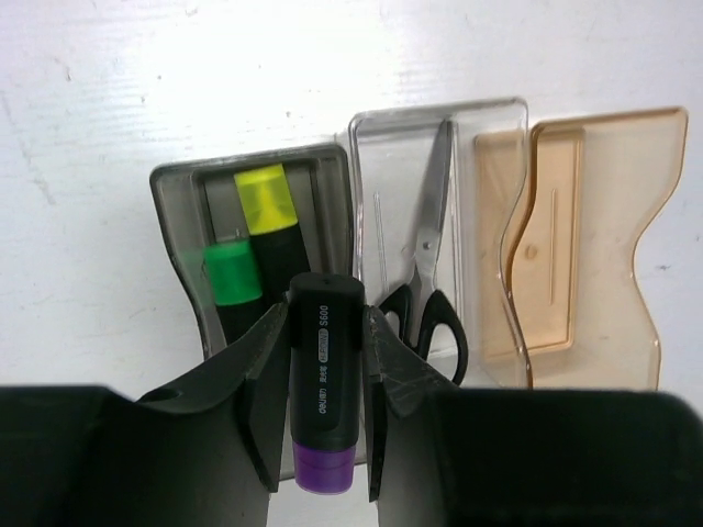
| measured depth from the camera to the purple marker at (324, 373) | 141 millimeters. |
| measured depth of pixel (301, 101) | 231 millimeters. |
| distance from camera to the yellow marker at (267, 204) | 225 millimeters. |
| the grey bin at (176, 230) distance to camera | 219 millimeters. |
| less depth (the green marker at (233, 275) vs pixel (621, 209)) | The green marker at (233, 275). |
